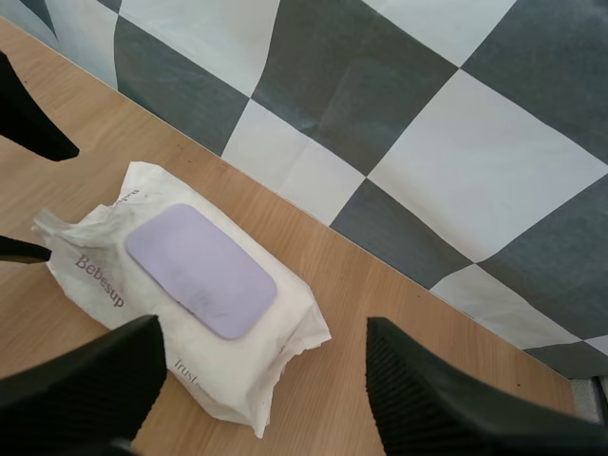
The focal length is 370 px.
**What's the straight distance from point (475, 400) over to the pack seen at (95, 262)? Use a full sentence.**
The direct distance between point (475, 400) and the pack seen at (95, 262) works out to 10.8 inches.

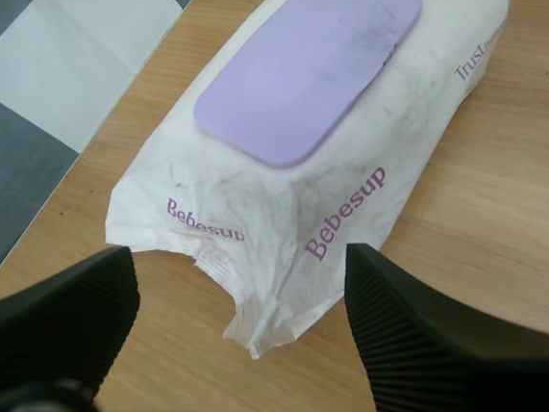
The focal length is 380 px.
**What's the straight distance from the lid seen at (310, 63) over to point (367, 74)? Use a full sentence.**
The direct distance between the lid seen at (310, 63) and point (367, 74) works out to 1.1 inches.

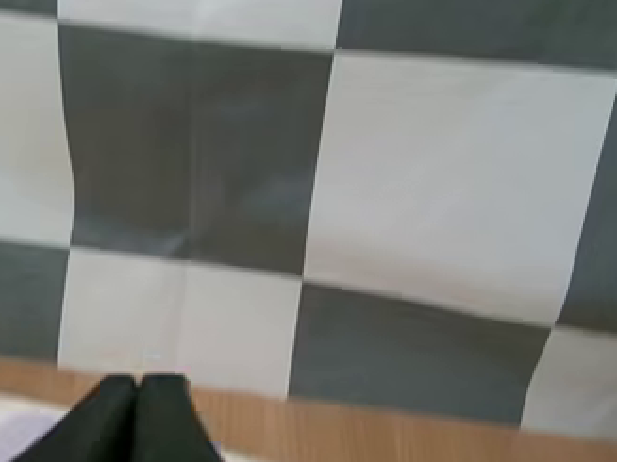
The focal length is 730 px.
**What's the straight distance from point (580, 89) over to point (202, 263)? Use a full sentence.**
The direct distance between point (580, 89) and point (202, 263) works out to 9.7 inches.

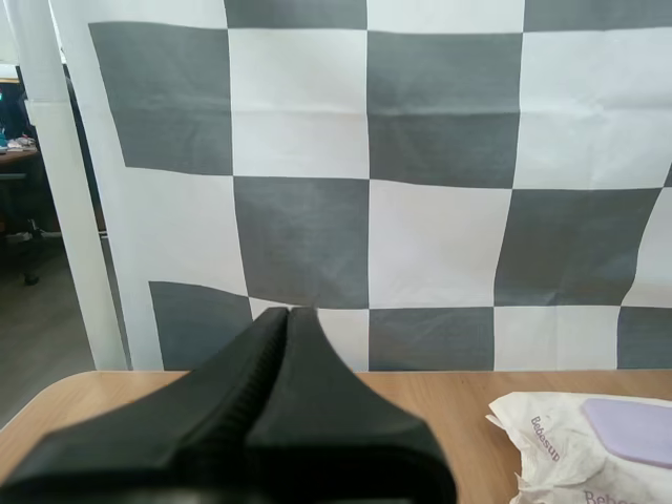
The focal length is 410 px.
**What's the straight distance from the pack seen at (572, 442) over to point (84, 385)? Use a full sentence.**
The direct distance between the pack seen at (572, 442) and point (84, 385) works out to 20.0 inches.

